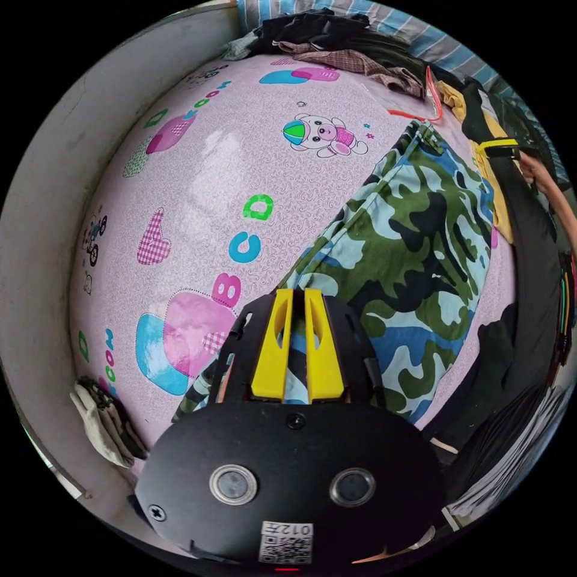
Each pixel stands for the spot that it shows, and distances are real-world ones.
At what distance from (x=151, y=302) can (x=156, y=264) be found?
0.221 ft

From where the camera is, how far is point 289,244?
229 mm

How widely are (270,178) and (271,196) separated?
3.6cm

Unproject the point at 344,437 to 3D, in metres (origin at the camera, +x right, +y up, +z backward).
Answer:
(0.018, -0.047, -0.042)

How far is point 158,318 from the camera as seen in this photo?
24.0 centimetres

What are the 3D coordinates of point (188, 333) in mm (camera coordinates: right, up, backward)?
(-162, -63, -237)

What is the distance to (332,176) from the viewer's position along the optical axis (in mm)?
224

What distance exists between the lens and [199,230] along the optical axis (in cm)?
23.6

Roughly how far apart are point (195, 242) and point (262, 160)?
0.575 feet

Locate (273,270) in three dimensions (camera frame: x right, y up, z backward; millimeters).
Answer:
(-23, 32, -230)

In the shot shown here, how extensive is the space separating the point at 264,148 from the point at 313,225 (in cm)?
17.4

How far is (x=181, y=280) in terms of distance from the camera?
0.237 metres

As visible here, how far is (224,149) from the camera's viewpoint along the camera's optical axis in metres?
0.234

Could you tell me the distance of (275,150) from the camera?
0.229m

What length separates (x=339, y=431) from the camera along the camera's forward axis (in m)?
0.043

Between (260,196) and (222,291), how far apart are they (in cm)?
15.5

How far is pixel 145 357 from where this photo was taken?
24.3 centimetres

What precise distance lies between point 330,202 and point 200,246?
208mm
